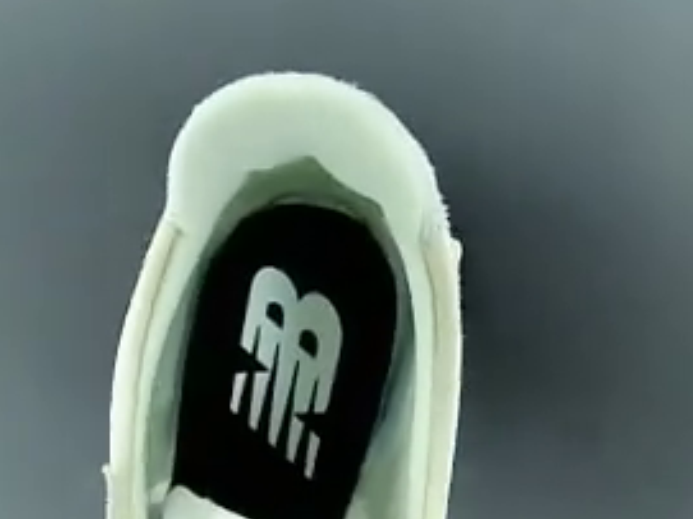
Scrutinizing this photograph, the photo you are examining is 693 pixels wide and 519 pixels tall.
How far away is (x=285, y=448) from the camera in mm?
153

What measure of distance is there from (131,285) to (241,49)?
0.10 m

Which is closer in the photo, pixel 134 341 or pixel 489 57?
pixel 134 341

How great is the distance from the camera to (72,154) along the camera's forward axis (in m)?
0.20

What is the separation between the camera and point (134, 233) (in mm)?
201

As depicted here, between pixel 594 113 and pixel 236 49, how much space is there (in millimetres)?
147

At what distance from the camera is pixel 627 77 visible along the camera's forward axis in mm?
208

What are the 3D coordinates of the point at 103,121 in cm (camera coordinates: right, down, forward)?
(-9.9, -6.3, 20.7)

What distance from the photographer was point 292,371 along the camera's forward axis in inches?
6.09

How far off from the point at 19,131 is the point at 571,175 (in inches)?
9.18

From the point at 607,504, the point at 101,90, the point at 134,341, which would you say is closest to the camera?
the point at 134,341

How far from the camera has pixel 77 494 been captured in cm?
18.9

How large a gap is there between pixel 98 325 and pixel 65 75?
0.379 feet

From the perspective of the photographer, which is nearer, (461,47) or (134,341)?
(134,341)

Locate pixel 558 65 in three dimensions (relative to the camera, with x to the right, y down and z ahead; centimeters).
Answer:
(8.9, -8.7, 20.8)

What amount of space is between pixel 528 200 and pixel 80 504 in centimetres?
22.0

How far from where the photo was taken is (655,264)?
199mm

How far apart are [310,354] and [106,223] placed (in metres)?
0.11

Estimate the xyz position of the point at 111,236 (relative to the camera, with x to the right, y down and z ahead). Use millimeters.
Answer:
(-92, -13, 201)

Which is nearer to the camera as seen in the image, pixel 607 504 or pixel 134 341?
pixel 134 341

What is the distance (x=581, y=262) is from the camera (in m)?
0.20

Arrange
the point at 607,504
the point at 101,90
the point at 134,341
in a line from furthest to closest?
the point at 101,90 → the point at 607,504 → the point at 134,341

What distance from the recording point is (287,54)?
20.9cm
